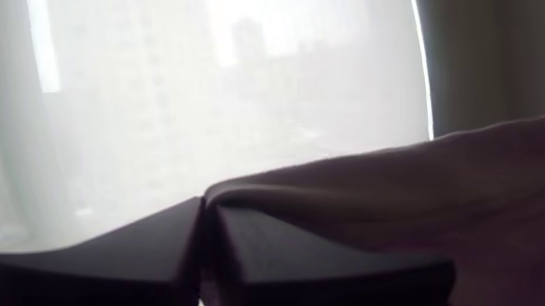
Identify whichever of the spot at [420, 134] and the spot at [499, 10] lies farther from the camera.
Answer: the spot at [499, 10]
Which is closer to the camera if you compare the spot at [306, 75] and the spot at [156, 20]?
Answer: the spot at [156, 20]
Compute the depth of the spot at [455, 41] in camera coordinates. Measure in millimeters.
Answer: 1351 millimetres
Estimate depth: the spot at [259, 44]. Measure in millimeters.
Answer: 882 millimetres
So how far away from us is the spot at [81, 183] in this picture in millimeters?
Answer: 707 millimetres
